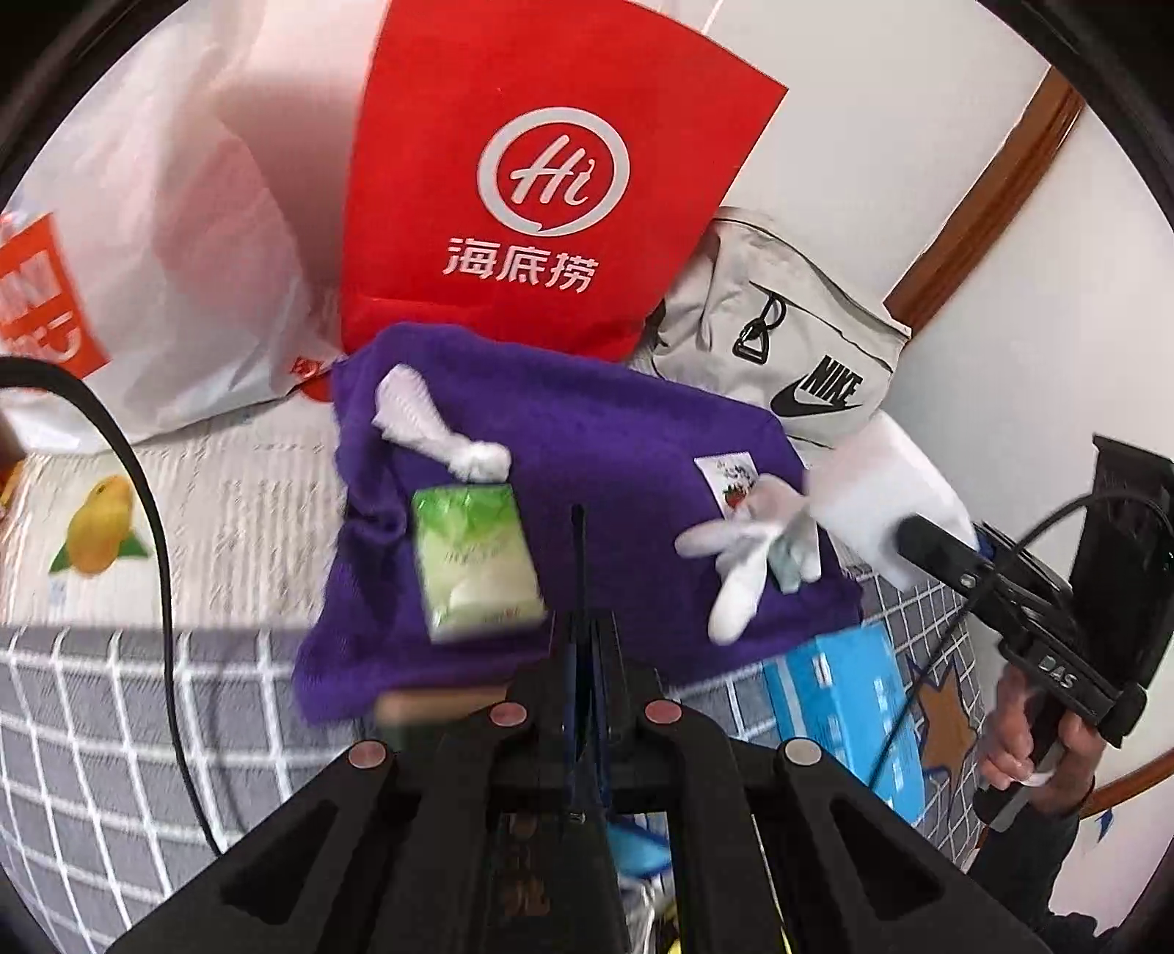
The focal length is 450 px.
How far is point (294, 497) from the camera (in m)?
0.214
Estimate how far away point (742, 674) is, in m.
0.263
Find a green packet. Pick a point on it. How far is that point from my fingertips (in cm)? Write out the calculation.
Where the fingertips would meet: at (578, 628), depth ≈ 13.1 cm
Green packet: at (478, 581), depth ≈ 19.9 cm
Forward = object depth - fingertip depth = 19.9 - 13.1 = 6.8 cm
Right of the fingertips ≈ -4.5 cm
Down from the fingertips ≈ -0.3 cm
Straight-line distance = √(forward² + right² + down²) = √(6.8² + (-4.5)² + (-0.3)²) = 8.2 cm
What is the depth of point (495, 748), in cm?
6.8
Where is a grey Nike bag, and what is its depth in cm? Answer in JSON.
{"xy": [756, 326], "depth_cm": 33.3}
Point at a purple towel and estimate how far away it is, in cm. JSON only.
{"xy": [609, 439], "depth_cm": 31.9}
